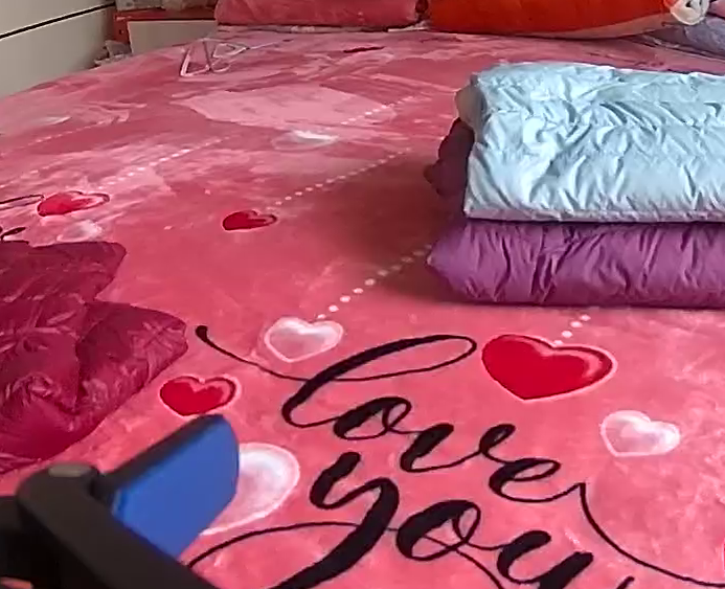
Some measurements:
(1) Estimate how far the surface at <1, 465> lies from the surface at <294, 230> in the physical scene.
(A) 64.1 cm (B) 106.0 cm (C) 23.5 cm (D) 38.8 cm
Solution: D
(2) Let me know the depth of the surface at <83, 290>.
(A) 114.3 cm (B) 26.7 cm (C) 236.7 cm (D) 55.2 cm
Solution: D
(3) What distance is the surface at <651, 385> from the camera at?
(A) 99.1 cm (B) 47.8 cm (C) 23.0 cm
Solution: B
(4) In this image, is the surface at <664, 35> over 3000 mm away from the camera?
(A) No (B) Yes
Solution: A
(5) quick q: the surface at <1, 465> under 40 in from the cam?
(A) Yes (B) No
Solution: A
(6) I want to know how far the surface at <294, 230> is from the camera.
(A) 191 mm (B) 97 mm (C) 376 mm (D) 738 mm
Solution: D
